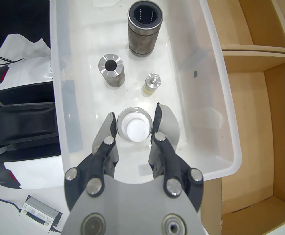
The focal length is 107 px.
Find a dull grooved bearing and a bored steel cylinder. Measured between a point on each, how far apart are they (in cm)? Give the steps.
Dull grooved bearing: pixel (144, 38), depth: about 16.1 cm
Bored steel cylinder: pixel (112, 73), depth: about 16.0 cm
Difference in the image plane: about 7.4 cm
Depth difference = 16.1 - 16.0 = 0.1 cm
Straight-line distance = sqrt(difference in the image plane^2 + depth difference^2) = sqrt(7.4^2 + 0.1^2) = 7.4 cm
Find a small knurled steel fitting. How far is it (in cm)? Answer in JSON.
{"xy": [152, 85], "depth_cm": 16.7}
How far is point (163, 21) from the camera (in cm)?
21.8
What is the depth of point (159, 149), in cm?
8.1
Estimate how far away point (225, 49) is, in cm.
15.3
